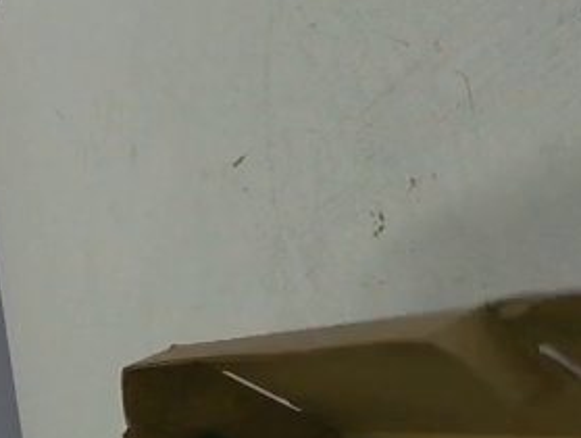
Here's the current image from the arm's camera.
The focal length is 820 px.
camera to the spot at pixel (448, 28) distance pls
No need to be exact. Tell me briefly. Relative to the camera, the spot at pixel (448, 28) sits at a depth of 0.34 metres.
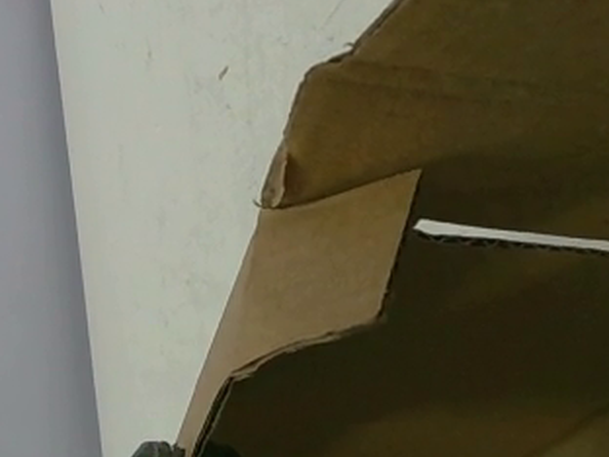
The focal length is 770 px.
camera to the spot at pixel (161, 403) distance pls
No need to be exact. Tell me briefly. Relative to the camera, the spot at pixel (161, 403) sits at a depth of 0.50 metres.
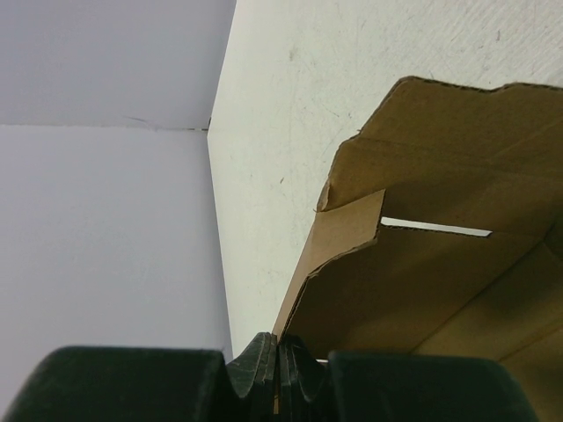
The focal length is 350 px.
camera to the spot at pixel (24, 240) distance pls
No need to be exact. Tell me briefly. Relative to the camera, the spot at pixel (24, 240) sits at a depth of 0.67 metres.
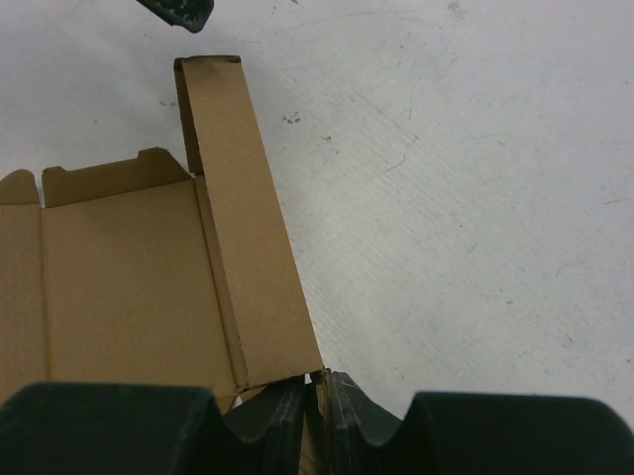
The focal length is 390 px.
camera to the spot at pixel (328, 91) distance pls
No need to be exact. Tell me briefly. Relative to the camera, the spot at pixel (328, 91) sits at a depth of 0.26 metres.
